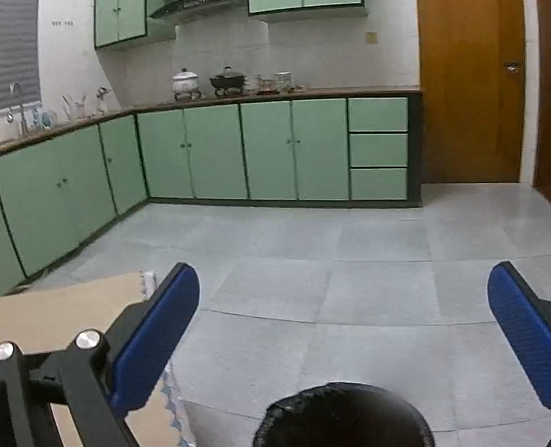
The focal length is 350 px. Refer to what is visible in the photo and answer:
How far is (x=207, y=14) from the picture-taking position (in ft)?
7.974

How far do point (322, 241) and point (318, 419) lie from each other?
1326 mm

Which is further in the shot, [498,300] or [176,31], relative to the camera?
[176,31]

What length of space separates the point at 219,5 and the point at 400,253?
6.821 ft

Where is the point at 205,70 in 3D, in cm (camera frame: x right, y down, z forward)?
(-62.4, -123.9, 271.4)

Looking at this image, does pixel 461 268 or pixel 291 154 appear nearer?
pixel 461 268

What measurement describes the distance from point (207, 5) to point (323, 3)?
84.6 centimetres

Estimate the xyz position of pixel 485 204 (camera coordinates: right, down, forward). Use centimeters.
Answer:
(141.2, -9.8, 208.0)

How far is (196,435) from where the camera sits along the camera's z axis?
900 mm

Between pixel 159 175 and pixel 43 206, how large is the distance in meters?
1.057

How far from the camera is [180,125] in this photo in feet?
7.967

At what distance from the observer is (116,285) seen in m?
0.769

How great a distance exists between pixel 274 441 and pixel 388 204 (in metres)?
1.845

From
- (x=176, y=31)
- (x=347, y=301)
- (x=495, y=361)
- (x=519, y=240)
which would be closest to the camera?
(x=495, y=361)

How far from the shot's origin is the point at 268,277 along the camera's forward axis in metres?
1.669

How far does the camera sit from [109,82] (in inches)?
109.43

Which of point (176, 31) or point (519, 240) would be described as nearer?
point (519, 240)

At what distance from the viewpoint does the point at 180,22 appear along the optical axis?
8.302 ft

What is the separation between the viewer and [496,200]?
2095 mm

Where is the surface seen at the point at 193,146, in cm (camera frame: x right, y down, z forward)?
(-60.0, -53.5, 245.8)

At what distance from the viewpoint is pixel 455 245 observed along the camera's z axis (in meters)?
1.679

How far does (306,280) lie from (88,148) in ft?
5.408

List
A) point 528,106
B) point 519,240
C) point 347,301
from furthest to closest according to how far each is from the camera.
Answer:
1. point 528,106
2. point 519,240
3. point 347,301
